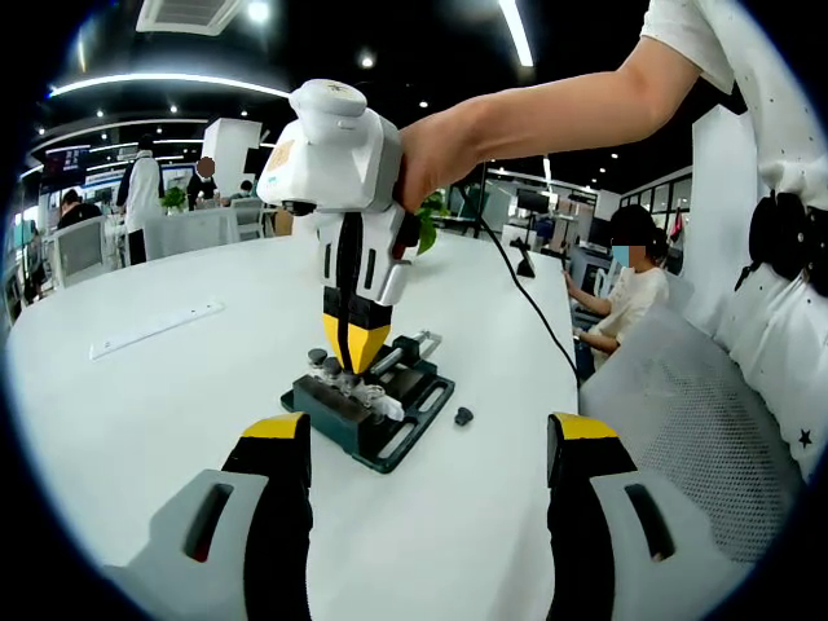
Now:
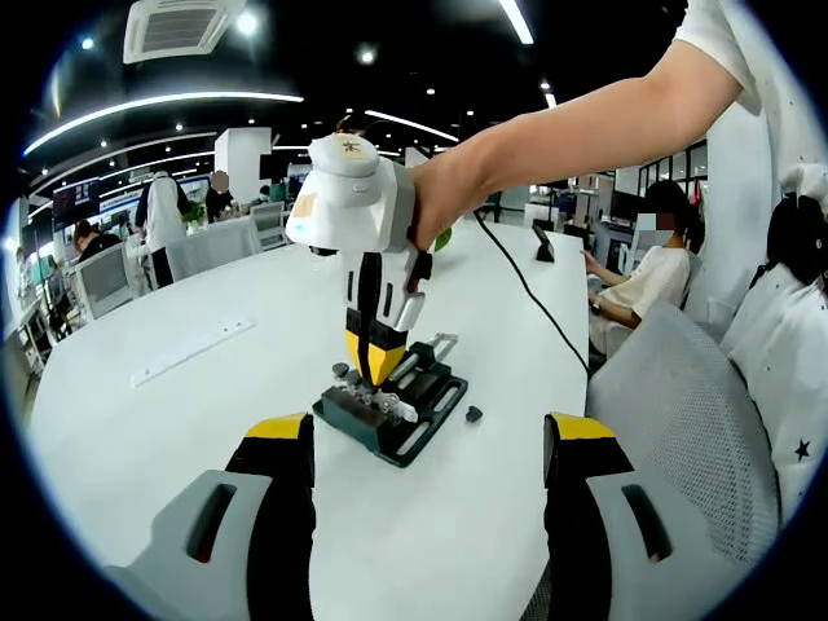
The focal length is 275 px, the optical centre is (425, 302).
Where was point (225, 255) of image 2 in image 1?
[202, 242]
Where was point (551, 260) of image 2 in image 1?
[532, 275]
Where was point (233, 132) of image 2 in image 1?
[224, 122]
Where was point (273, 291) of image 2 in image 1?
[247, 279]
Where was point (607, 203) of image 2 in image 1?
[585, 229]
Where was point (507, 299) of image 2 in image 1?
[490, 307]
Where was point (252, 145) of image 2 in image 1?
[241, 138]
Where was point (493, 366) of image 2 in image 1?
[479, 369]
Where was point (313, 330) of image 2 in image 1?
[287, 320]
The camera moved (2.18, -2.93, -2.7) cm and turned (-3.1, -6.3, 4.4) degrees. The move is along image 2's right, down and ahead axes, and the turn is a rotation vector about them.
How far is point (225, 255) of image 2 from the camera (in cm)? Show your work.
Match in image 1: (202, 242)
Lens distortion: too large to triangulate
Depth by eye ~ 93.1 cm
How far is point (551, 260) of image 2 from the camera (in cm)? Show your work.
Match in image 1: (532, 275)
Lens distortion: too large to triangulate
Depth by eye ~ 91.5 cm
